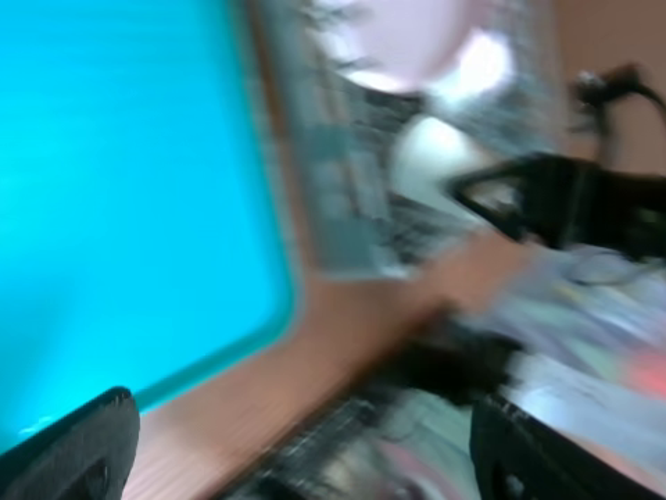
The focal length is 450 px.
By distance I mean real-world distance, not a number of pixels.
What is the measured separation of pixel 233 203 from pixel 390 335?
0.943 feet

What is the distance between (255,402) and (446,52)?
408 mm

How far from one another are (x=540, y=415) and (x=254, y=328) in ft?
0.98

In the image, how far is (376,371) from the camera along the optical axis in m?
0.57

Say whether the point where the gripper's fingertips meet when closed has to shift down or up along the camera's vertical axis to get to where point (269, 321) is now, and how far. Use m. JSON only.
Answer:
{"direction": "down", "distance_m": 0.041}

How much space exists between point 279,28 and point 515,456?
467 mm

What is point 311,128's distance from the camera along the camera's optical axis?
47.0 centimetres

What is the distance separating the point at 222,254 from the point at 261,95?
0.17m

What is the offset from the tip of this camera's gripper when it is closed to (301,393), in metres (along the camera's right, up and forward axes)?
(-0.029, -0.126, 0.405)

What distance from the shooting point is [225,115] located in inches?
17.04

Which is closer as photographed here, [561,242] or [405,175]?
[561,242]

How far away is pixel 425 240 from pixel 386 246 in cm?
7.5

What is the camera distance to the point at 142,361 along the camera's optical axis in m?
0.38

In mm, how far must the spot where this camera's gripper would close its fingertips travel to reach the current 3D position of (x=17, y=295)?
311

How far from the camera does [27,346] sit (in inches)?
12.46

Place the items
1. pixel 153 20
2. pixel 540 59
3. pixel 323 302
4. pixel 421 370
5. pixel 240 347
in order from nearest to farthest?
pixel 153 20
pixel 240 347
pixel 323 302
pixel 421 370
pixel 540 59

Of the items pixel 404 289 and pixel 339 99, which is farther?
pixel 404 289

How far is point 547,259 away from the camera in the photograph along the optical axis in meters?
0.95

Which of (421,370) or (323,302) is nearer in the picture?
(323,302)

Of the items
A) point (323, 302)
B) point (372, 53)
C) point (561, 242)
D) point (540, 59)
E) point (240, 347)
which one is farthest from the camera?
point (540, 59)

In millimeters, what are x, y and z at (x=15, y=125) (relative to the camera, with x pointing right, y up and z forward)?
(-230, 90, 312)

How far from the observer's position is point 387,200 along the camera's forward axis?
18.61 inches

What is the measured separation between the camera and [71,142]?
0.34 metres

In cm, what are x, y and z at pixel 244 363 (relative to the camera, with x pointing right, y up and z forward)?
(-8.9, -11.4, 44.9)

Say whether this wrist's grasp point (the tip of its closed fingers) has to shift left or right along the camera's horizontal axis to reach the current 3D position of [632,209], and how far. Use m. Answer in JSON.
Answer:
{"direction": "right", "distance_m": 0.209}

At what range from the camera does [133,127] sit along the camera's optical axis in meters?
0.37

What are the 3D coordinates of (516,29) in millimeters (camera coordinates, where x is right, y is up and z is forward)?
(251, 301, 628)
